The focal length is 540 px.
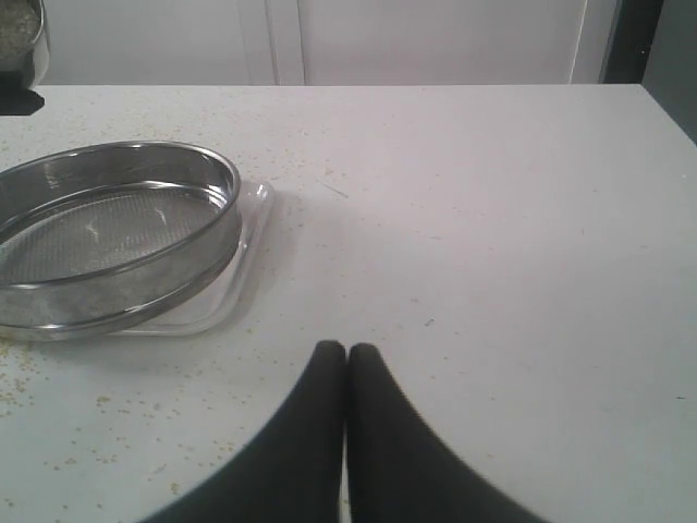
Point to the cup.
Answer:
(21, 34)

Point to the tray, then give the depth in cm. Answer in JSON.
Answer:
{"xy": [249, 233], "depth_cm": 43.5}

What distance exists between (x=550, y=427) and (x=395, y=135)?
371 millimetres

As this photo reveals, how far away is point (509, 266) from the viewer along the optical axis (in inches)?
15.76

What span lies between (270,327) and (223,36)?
801mm

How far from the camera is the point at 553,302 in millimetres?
368

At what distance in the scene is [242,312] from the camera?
373mm

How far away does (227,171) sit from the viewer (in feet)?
1.41

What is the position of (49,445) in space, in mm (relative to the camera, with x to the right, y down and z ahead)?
(-162, 112, 295)

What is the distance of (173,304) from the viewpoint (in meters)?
0.36

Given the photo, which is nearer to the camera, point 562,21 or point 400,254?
point 400,254

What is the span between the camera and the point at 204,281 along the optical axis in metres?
0.37

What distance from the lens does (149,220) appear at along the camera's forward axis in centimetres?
46.0

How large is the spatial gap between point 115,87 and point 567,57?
77.5cm

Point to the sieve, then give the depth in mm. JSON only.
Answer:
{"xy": [108, 233], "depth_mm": 448}

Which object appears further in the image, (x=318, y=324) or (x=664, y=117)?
(x=664, y=117)

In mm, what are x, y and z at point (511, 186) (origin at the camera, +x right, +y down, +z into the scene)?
(150, -47, 491)

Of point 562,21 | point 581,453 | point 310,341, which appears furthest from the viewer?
point 562,21

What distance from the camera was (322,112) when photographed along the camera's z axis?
0.65 m

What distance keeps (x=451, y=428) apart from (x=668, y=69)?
85.7cm
